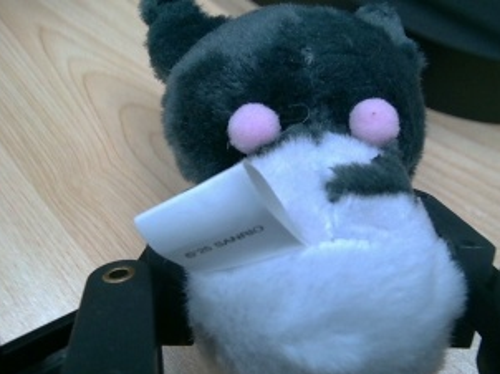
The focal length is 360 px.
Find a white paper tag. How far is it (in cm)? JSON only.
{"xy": [221, 227], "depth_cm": 6.0}
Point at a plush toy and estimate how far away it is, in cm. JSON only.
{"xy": [323, 321], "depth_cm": 5.9}
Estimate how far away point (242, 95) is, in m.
0.068
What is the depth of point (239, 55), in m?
0.068
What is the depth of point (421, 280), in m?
0.060
